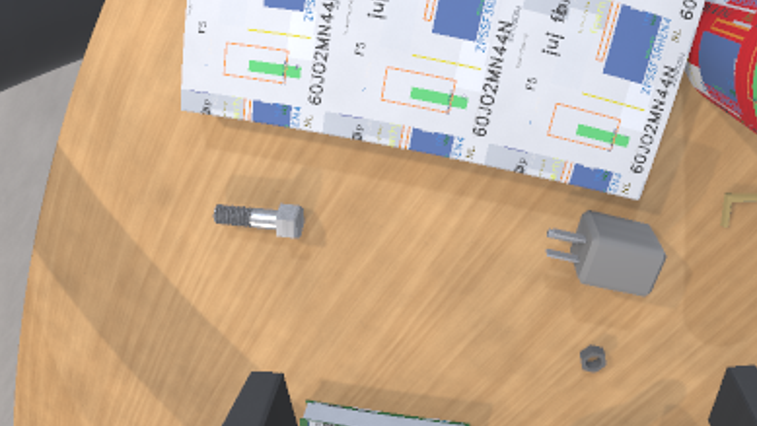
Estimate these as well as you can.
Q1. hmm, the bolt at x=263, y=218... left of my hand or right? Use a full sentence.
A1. Horizontally, the bolt at x=263, y=218 is offset from the gripper to the left.

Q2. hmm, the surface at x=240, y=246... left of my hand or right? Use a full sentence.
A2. Horizontally, the surface at x=240, y=246 is offset from the gripper to the left.

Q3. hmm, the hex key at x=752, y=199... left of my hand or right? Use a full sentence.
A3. Horizontally, the hex key at x=752, y=199 is offset from the gripper to the right.

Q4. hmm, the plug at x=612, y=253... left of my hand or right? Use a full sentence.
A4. Horizontally, the plug at x=612, y=253 is offset from the gripper to the right.

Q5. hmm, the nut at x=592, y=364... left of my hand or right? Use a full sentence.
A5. Horizontally, the nut at x=592, y=364 is offset from the gripper to the right.

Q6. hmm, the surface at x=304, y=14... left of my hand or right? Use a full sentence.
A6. Horizontally, the surface at x=304, y=14 is offset from the gripper to the left.

